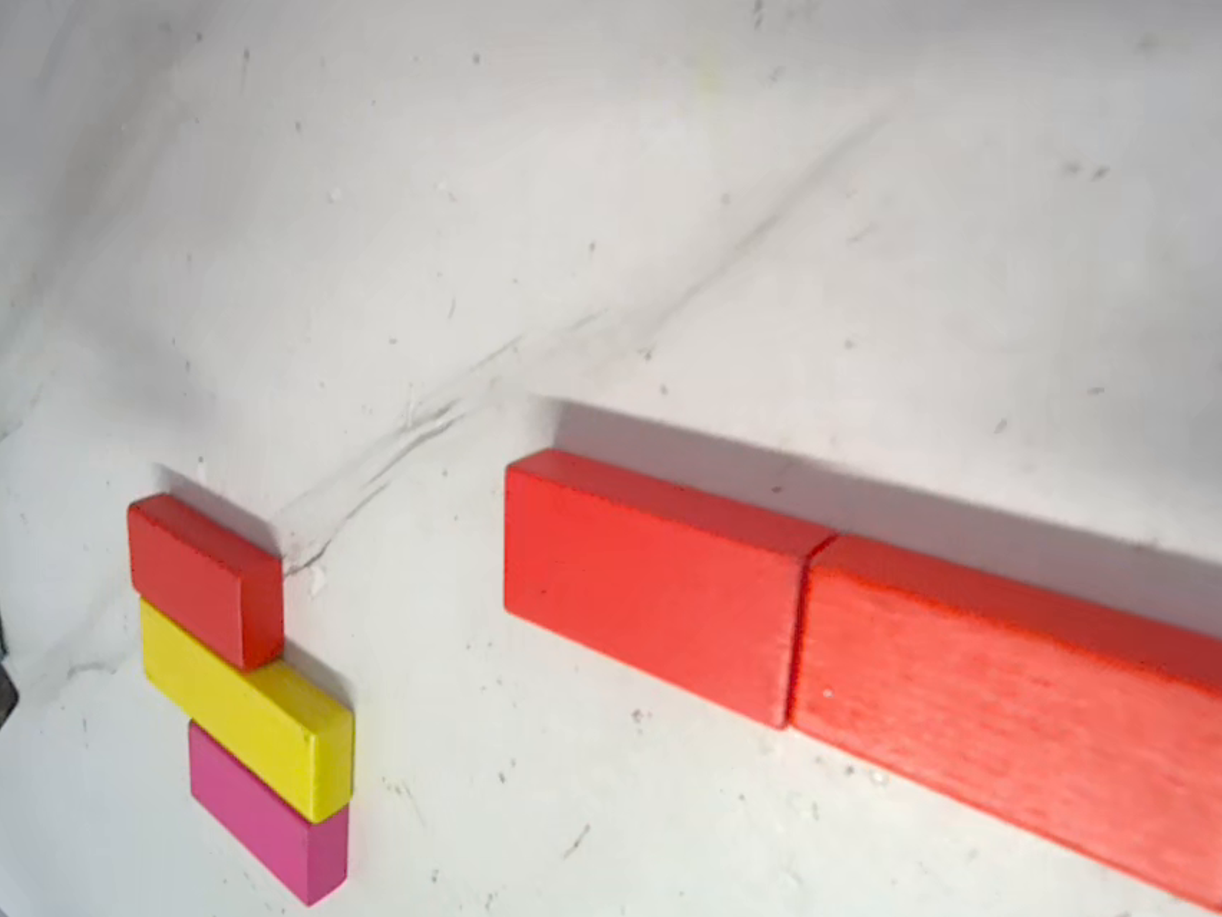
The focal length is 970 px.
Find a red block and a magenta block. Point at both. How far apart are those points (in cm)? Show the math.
Red block: pixel (1090, 721), depth ≈ 12.7 cm
Magenta block: pixel (306, 853), depth ≈ 27.1 cm
Gap in the image plane ≈ 14.8 cm
Depth gap = 27.1 - 12.7 = 14.4 cm
Distance = √(gap in the image plane² + depth gap²) = √(14.8² + 14.4²) = 20.6 cm
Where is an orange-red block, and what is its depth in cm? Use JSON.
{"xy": [201, 571], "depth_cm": 27.6}
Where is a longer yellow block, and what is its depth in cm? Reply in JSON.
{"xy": [267, 709], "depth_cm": 26.8}
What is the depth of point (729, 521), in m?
0.162
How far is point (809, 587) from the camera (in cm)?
14.9
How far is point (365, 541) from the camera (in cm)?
24.5
